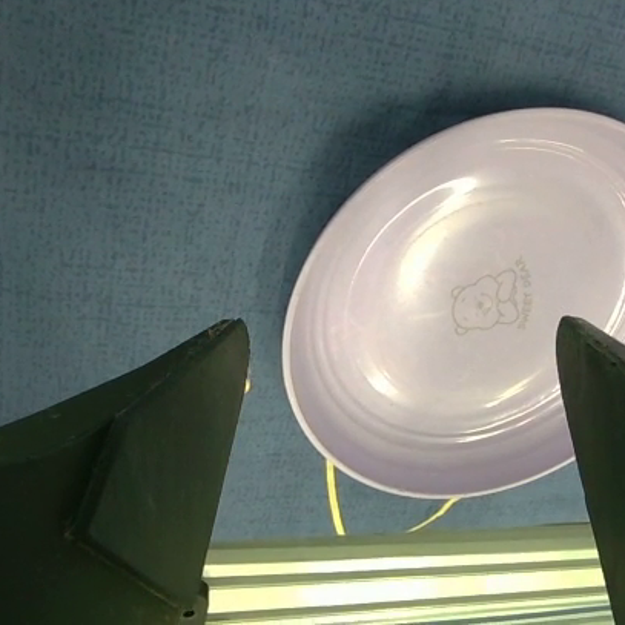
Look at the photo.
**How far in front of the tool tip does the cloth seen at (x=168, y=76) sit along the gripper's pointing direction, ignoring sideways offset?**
9.7 centimeters in the pointing direction.

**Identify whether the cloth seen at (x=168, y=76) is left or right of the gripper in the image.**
Left, no doubt.

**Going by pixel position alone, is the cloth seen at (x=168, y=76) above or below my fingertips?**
The cloth seen at (x=168, y=76) appears above the fingertips in the image.

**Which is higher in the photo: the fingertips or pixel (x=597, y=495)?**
In the photo, the fingertips appear higher than pixel (x=597, y=495).

